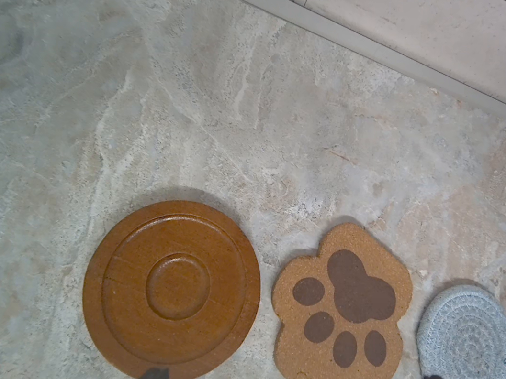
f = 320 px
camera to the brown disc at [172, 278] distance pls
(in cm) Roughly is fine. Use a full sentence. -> The brown disc at [172, 278] appears at a camera distance of 21 cm.
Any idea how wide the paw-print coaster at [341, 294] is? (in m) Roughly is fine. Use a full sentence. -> The paw-print coaster at [341, 294] is roughly 0.12 m across.
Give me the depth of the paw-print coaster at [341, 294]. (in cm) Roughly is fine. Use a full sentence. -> The depth of the paw-print coaster at [341, 294] is 25 cm.
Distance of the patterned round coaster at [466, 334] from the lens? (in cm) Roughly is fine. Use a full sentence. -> The depth of the patterned round coaster at [466, 334] is 28 cm.
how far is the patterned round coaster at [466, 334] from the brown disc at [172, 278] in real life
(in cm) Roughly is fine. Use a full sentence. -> The Euclidean distance from the brown disc at [172, 278] to the patterned round coaster at [466, 334] measures 25 cm.
